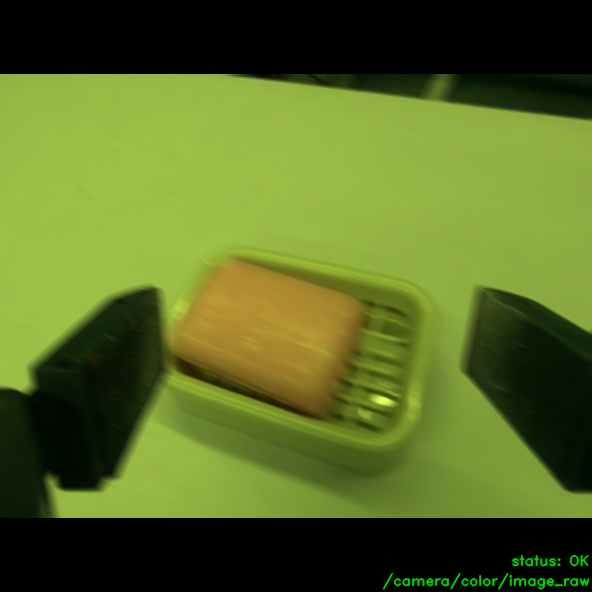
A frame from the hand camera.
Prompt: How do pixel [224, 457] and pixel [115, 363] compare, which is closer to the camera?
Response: pixel [115, 363]

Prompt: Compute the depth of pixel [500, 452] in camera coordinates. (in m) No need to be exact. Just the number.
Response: 0.18

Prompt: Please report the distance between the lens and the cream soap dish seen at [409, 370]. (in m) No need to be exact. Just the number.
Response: 0.17

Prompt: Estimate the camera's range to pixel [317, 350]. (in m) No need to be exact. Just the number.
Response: 0.16

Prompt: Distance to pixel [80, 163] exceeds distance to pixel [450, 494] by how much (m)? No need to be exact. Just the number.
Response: 0.16

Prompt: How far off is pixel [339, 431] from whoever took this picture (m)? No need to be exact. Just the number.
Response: 0.16

